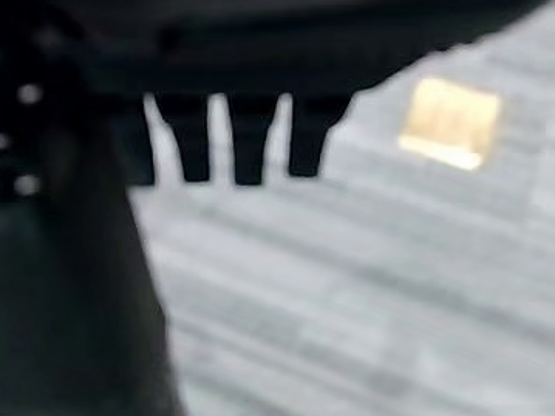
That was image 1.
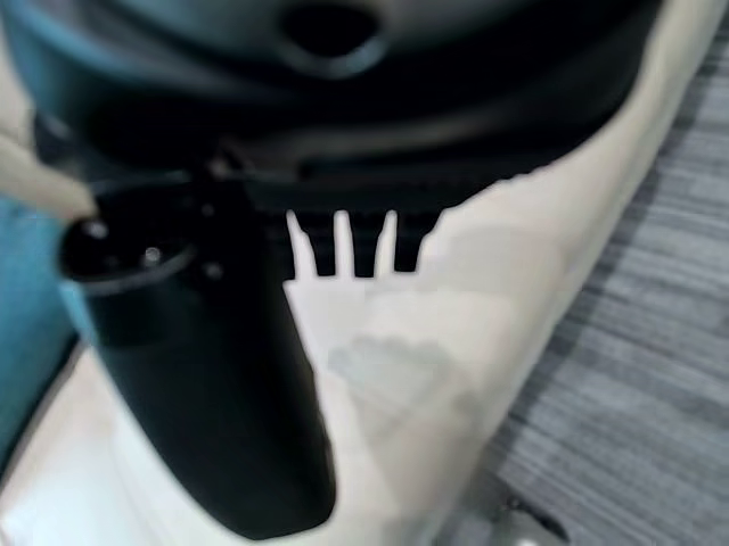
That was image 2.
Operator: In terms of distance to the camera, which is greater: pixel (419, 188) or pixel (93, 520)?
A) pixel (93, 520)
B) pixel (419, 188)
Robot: A
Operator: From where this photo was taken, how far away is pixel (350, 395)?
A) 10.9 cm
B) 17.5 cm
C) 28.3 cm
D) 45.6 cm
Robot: C
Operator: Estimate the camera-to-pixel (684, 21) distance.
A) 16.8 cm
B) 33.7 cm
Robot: B
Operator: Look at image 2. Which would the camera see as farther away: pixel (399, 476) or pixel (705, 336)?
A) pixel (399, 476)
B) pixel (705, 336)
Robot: B
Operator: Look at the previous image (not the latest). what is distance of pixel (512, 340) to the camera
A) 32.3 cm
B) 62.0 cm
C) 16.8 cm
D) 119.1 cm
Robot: B
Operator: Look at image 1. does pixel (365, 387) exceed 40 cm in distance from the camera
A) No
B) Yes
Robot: B
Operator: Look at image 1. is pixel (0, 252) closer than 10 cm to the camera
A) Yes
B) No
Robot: A
